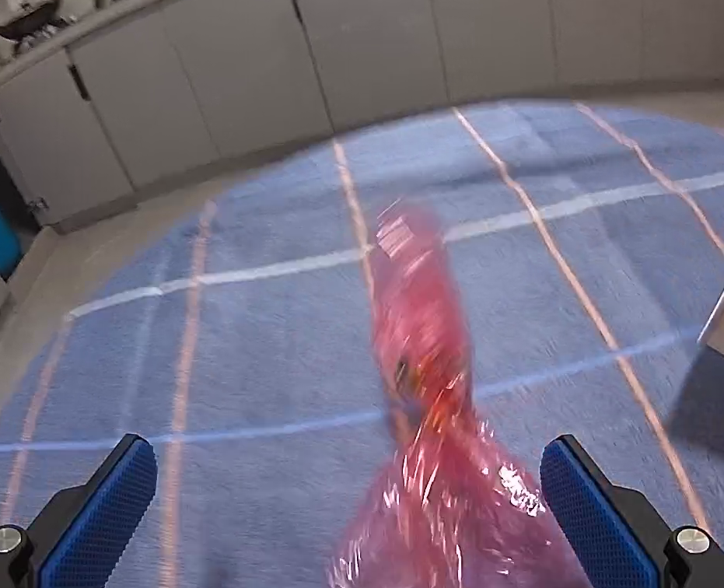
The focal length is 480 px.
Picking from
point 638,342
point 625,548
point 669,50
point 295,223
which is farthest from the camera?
point 669,50

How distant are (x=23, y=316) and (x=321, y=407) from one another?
1.73m

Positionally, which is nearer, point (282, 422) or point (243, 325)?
point (282, 422)

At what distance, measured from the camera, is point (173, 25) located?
131.4 cm

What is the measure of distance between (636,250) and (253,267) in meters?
0.19

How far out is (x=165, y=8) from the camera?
4.169 ft

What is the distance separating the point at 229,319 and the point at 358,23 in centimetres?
147.6

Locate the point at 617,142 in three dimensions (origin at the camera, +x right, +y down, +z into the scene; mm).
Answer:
(164, -98, 267)

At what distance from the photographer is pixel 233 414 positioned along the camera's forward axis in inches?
7.30

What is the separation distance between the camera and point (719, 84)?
1538mm

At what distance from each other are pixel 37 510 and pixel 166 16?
5.234 ft

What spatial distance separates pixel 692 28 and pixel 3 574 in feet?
7.31

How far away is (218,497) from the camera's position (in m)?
0.16

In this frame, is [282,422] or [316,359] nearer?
[282,422]

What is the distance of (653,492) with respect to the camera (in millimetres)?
128

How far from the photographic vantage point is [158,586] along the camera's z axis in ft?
0.44

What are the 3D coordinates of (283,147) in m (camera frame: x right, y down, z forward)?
(-0.283, -0.535, 1.680)

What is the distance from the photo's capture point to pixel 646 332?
173 millimetres

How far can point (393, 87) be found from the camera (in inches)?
61.56

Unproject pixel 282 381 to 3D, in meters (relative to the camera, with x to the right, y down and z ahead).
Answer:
(-0.033, 0.036, 0.194)

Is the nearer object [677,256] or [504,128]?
[677,256]

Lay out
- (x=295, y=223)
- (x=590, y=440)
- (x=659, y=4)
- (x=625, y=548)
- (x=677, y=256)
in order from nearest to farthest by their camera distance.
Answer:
(x=625, y=548), (x=590, y=440), (x=677, y=256), (x=295, y=223), (x=659, y=4)

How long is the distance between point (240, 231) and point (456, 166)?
133 millimetres
